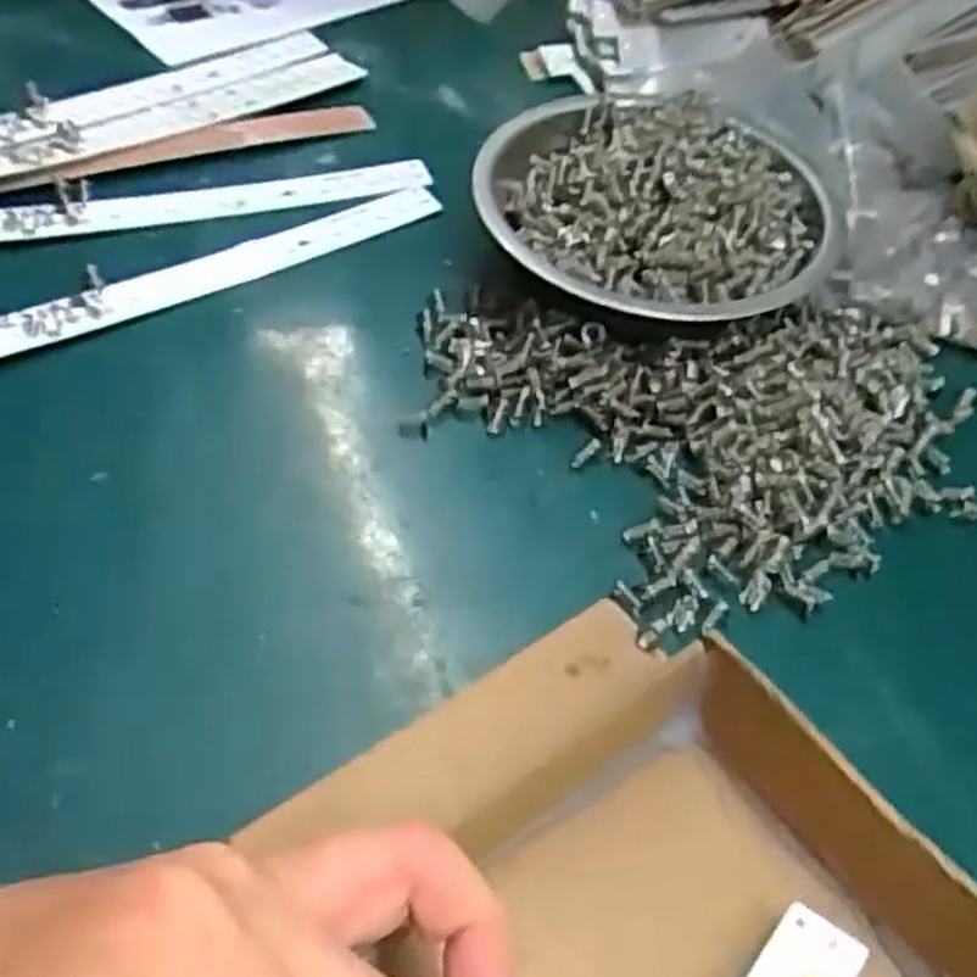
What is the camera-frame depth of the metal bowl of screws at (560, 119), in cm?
35.0
